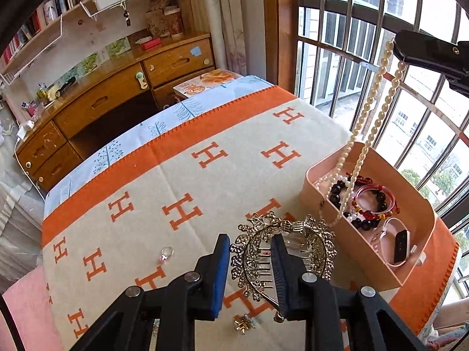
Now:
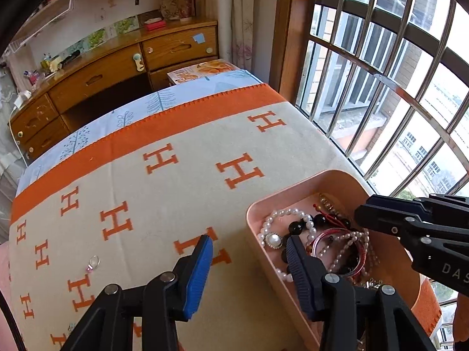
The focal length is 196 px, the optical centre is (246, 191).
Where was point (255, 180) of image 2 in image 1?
[295, 159]
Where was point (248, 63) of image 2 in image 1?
[244, 69]
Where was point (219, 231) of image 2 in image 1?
[280, 199]
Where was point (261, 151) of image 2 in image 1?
[293, 138]
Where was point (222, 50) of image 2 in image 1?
[218, 60]
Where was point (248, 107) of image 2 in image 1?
[270, 105]
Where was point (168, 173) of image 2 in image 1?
[223, 164]
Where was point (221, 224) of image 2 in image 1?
[280, 194]
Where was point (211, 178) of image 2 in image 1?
[261, 163]
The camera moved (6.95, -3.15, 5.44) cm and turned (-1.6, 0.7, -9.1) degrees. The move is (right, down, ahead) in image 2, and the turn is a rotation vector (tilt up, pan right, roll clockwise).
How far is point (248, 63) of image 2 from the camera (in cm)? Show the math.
Match in image 1: (244, 69)
Lens distortion: too large to triangulate
Depth by eye ~ 81.1 cm
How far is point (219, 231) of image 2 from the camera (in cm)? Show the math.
Match in image 1: (280, 199)
Lens distortion: small
Without the rotation = (280, 199) rotated by (1.6, -0.7, 9.1) degrees = (276, 199)
Disparity in x = 276 - 219 = 57 px
Pixels from centre = 276 - 246 = 30 px
Depth = (focal length * move right - pixels from centre * move ahead) / disparity = (196 * 6.95 - 30 * 5.44) / 57 = (1362.2 - 163.2) / 57 = 1199 / 57 = 21.0 cm
